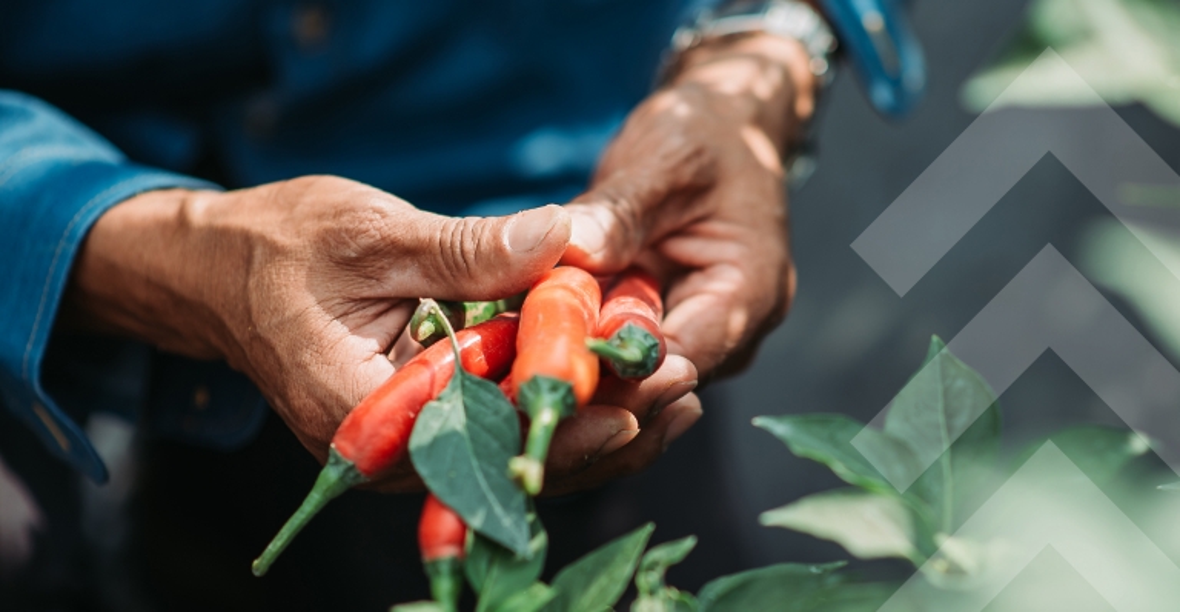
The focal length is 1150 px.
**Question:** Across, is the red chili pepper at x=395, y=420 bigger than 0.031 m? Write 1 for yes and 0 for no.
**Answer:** 0

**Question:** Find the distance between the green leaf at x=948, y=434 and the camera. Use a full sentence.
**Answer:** The camera sees the green leaf at x=948, y=434 at a depth of 34.7 cm.

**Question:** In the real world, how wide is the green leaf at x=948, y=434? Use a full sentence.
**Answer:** The span of the green leaf at x=948, y=434 from edge to edge is 3.4 cm.

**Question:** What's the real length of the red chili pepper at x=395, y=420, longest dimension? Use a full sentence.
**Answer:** The length of the red chili pepper at x=395, y=420 is about 12.2 cm.

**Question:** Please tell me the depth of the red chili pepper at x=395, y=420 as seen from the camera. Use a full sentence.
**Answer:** Relative to the camera, the red chili pepper at x=395, y=420 sits at a depth of 39.1 cm.

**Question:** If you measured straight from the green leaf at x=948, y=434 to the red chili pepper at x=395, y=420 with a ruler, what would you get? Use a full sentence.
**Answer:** The distance separating the green leaf at x=948, y=434 and the red chili pepper at x=395, y=420 is roughly 17.9 cm.

